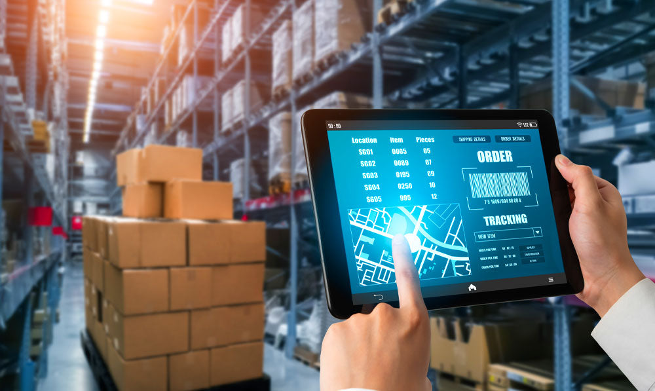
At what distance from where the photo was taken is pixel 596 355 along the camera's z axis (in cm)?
299

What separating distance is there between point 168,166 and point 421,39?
225 centimetres

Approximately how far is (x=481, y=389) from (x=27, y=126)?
10.8ft

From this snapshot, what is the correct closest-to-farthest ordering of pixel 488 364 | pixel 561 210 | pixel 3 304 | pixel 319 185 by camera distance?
pixel 319 185 < pixel 561 210 < pixel 3 304 < pixel 488 364

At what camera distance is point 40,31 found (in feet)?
16.1

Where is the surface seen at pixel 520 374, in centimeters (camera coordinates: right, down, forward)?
(102, 95, 259)

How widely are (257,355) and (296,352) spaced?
1.19 meters

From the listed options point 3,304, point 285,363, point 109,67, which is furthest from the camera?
point 109,67

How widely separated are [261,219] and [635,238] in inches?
253

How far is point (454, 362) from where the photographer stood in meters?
3.03

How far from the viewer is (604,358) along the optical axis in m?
2.41

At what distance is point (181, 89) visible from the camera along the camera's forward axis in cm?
879

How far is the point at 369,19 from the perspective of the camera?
387 centimetres

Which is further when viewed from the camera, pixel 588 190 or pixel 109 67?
pixel 109 67

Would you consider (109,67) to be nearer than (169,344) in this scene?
No

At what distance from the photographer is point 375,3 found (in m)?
3.48

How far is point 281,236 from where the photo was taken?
7.10m

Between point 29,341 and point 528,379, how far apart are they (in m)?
3.35

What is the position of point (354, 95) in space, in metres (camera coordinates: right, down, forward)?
(0.22, -0.80, 3.97)

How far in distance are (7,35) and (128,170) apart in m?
1.75

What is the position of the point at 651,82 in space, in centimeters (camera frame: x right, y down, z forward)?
(138, -48, 210)

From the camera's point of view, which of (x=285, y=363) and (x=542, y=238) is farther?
(x=285, y=363)

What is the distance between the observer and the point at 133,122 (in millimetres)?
16391
